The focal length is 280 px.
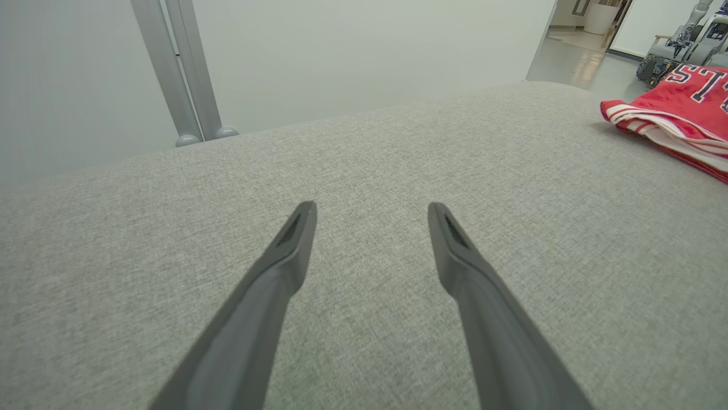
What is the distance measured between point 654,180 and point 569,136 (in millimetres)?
79

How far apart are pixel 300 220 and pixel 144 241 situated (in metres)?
0.102

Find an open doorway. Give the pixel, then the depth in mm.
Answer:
(586, 39), 3397 mm

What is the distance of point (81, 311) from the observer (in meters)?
0.107

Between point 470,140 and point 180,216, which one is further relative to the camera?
point 470,140

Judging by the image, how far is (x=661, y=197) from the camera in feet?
0.660

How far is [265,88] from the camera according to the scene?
1.692ft

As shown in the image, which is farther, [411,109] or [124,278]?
[411,109]

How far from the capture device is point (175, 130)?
1.557ft

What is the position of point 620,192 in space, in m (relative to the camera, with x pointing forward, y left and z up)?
(0.201, -0.190, 0.003)

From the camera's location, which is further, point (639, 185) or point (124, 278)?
point (639, 185)

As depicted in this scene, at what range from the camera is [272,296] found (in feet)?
0.226

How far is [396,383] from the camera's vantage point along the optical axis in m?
0.096

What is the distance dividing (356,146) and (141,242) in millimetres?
158

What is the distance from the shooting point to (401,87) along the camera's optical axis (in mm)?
685

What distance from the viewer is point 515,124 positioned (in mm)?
292

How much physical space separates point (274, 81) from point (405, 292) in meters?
0.506

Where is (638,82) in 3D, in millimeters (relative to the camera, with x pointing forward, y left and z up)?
(2270, -2352, 970)
